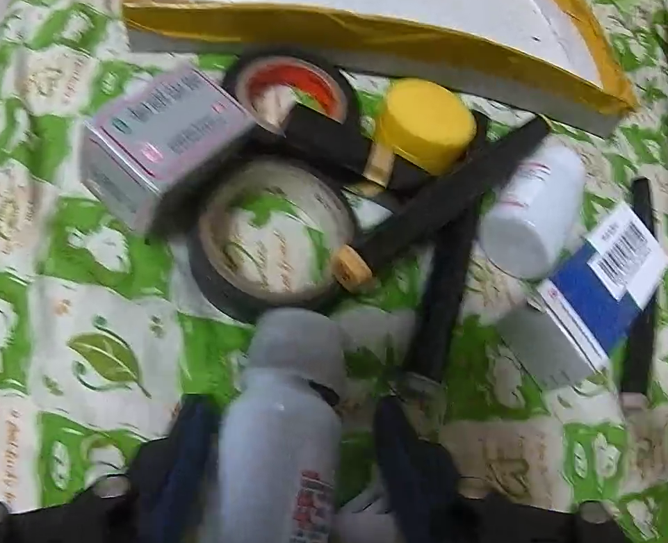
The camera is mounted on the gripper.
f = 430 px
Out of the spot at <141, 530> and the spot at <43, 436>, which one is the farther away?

the spot at <43, 436>

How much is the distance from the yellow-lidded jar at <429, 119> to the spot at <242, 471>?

~14.3 cm

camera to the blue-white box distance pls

~13.0 cm

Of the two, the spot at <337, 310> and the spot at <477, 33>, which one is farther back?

the spot at <477, 33>

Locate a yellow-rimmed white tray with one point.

<297, 28>

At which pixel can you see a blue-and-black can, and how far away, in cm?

not in frame

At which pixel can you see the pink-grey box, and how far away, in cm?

<158, 140>, 11.0 cm

